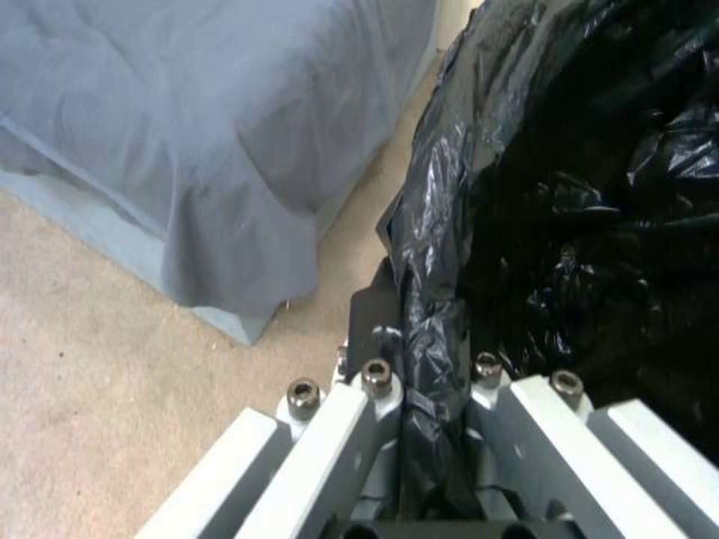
* **pixel (132,451) distance from lens:** 497 millimeters.
* **pixel (214,165) distance to camera:** 346 millimeters.
* **pixel (73,148) range from camera:** 397 millimeters.
